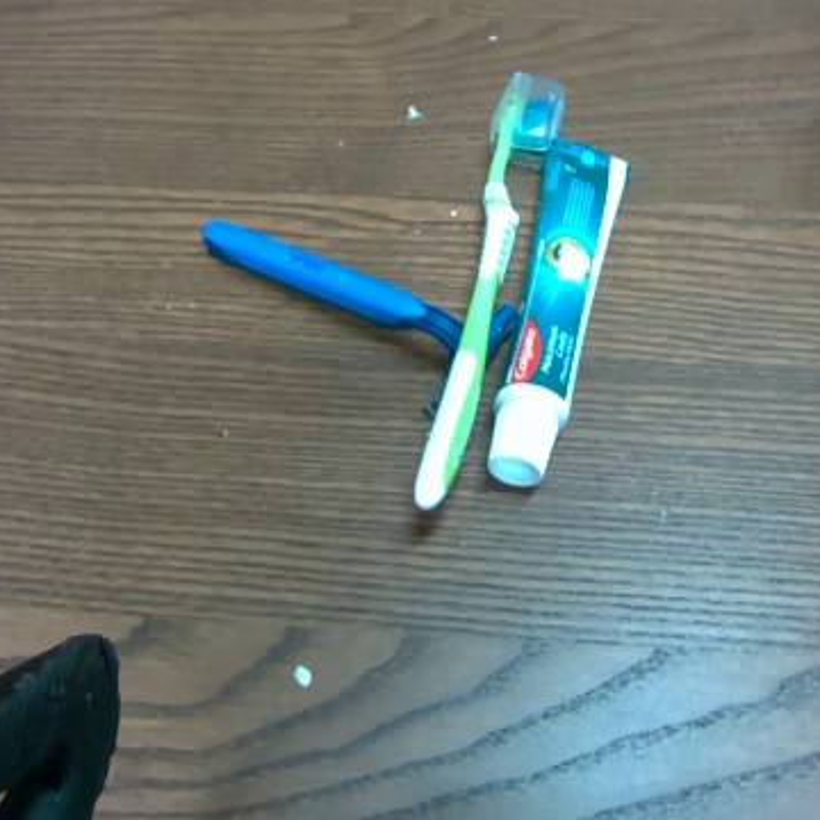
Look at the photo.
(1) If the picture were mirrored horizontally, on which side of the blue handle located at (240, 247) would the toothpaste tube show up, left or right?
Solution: left
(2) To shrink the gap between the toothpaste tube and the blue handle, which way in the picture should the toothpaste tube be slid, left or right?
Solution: left
